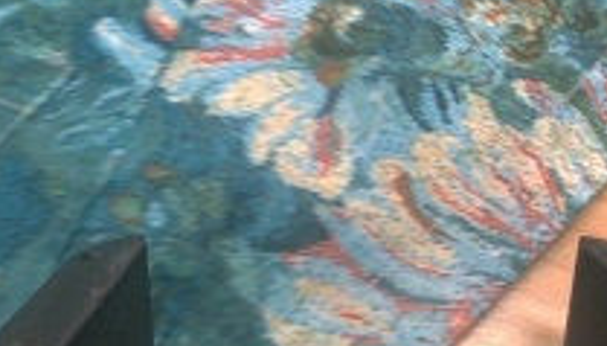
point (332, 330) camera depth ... 113 mm
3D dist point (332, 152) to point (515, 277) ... 45 mm
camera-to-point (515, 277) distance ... 115 mm
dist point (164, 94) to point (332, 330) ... 70 mm
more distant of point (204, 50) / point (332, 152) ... Point (204, 50)
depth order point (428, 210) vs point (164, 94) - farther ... Point (164, 94)
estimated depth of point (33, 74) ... 160 mm
